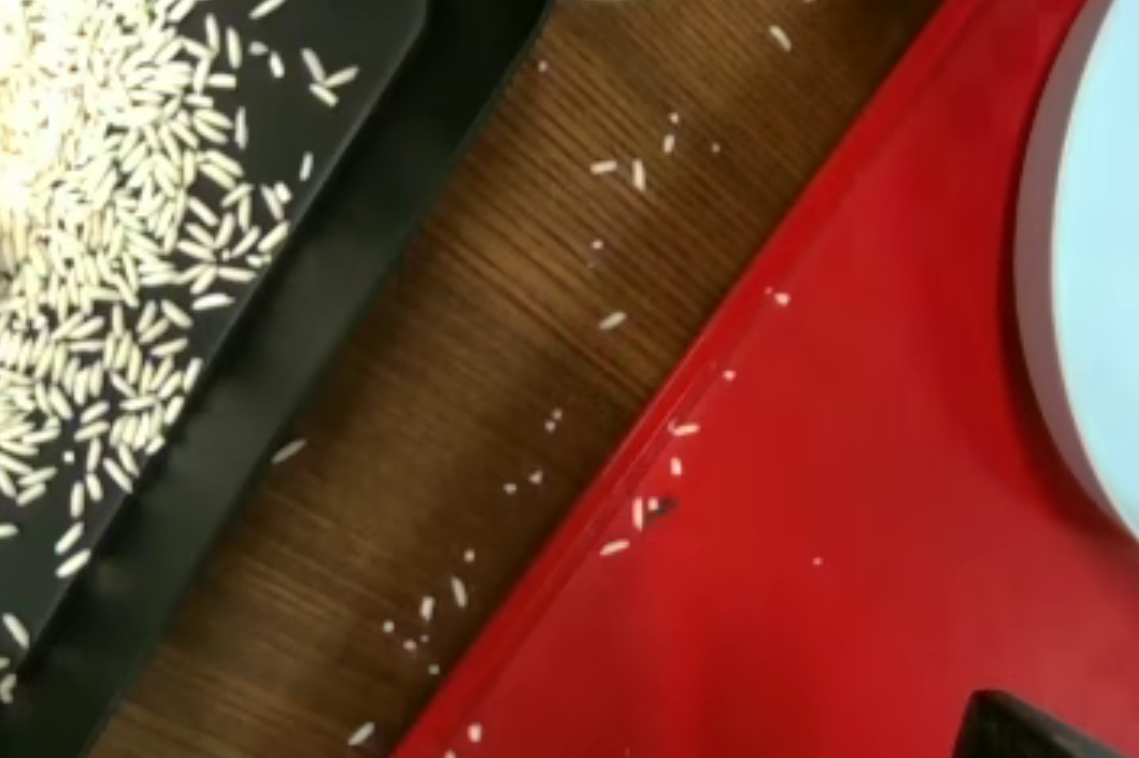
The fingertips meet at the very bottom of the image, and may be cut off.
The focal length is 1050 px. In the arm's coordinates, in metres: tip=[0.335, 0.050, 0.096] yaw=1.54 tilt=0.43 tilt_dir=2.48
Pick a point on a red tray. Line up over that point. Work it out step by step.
Red tray: pixel (711, 682)
Where the gripper would land: (293, 492)
Gap right in the picture ≈ 0.089 m
Gap up in the picture ≈ -0.045 m
Picture right, in the arm's axes = (cos(yaw), sin(yaw)) = (cos(1.54), sin(1.54)) = (0.031, 1.000)
Picture up, in the arm's axes = (-sin(yaw), cos(yaw)) = (-1.000, 0.031)
Move = gap right × picture right + gap up × picture up = 0.089 × (0.031, 1.000) + (-0.045) × (-1.000, 0.031) = (0.048, 0.088) m
Target = tip + move = (0.335, 0.050) + (0.048, 0.088) = (0.383, 0.138) m
Length of the move = √(0.048² + 0.088²) = 0.100 m
Already lined up (within 0.02 m)? 0.100 ≥ 0.02, so no
